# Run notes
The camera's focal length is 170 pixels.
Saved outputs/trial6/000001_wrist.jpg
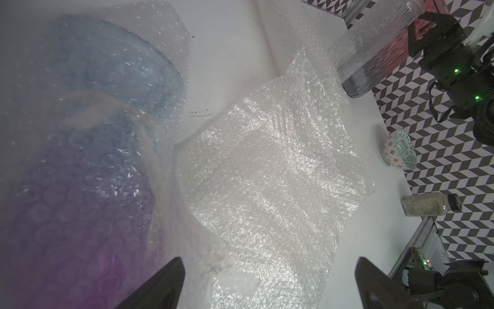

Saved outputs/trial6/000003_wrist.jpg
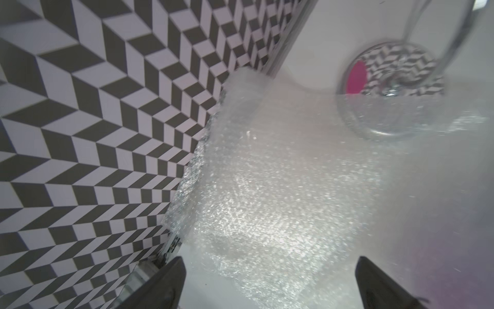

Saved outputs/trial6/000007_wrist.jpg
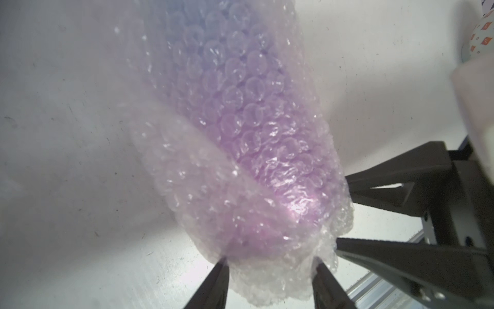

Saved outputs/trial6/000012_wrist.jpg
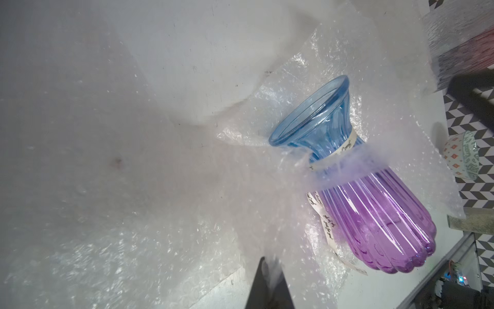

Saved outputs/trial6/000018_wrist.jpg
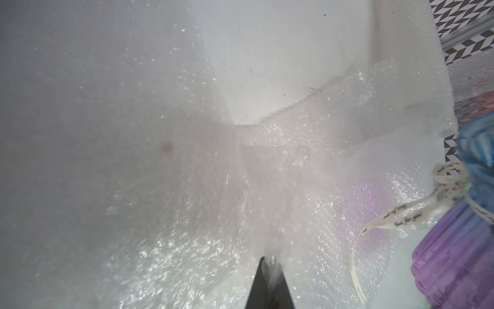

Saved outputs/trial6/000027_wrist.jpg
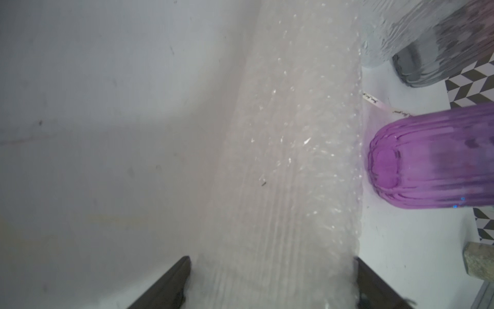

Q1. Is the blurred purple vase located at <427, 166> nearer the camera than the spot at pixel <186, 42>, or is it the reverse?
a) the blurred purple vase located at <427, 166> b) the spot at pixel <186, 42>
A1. b)

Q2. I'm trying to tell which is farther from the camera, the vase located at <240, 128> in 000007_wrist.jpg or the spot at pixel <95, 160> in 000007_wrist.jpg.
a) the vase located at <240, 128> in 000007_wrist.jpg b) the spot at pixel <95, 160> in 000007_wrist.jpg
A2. b)

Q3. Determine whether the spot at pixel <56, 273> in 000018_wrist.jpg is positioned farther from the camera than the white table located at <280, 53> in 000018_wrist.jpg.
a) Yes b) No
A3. b)

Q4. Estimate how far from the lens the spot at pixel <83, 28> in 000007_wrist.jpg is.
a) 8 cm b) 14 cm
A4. b)

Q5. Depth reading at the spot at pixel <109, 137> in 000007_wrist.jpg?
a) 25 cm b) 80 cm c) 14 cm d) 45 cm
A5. c)

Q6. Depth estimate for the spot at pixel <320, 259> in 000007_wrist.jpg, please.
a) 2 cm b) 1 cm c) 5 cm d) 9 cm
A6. d)

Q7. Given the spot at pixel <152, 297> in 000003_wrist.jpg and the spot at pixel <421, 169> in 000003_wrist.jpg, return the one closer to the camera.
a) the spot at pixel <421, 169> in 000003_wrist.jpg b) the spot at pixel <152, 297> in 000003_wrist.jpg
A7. b)

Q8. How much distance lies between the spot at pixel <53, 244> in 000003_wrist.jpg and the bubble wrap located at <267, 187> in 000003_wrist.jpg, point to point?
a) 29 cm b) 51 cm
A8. a)

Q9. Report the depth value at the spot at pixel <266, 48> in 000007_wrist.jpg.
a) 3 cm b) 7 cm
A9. b)

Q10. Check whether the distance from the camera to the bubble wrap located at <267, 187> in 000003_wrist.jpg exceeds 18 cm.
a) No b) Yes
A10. b)

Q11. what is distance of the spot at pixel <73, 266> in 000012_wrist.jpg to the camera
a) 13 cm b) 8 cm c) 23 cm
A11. a)

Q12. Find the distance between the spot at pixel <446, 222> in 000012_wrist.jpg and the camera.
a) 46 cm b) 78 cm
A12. a)

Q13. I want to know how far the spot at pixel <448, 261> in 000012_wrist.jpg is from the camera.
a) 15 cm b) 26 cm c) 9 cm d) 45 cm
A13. d)

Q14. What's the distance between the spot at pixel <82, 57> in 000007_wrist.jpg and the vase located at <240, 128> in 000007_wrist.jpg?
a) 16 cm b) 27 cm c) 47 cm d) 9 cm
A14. a)

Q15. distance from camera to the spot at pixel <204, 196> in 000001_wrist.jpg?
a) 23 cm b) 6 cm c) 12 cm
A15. a)

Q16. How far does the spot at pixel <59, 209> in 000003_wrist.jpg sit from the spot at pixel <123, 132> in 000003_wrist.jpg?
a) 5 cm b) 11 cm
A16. b)

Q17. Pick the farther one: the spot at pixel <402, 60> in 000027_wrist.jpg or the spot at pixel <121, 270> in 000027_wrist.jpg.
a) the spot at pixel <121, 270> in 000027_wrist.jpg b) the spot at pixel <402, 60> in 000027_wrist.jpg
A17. b)

